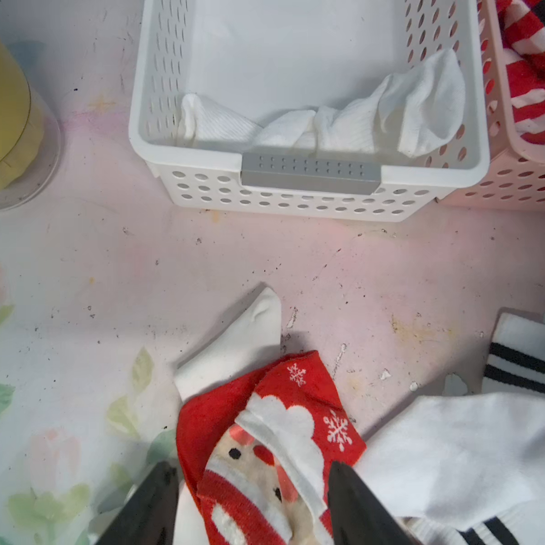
If you packed items into a bag while scanning the picture left to right, would the red snowman sock at (280, 438) go in after the white sock at (393, 112)?
no

If a printed copy of the photo were rotated by 180 degrees once, where would the white sock at (393, 112) be, left or right?
left

If the image is revealed gradually from the bottom up, which of the white sock at (393, 112) or the red snowman sock at (280, 438) appears last?
the white sock

